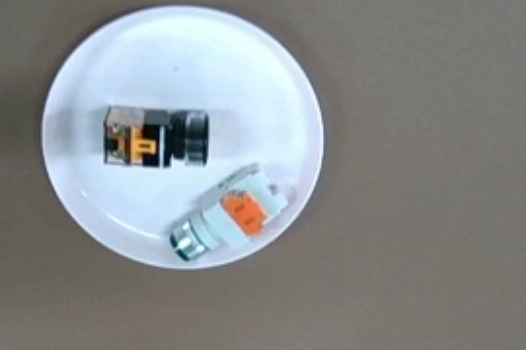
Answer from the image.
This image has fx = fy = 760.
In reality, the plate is 18.3 centimeters wide.
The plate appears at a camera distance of 47.9 centimeters.
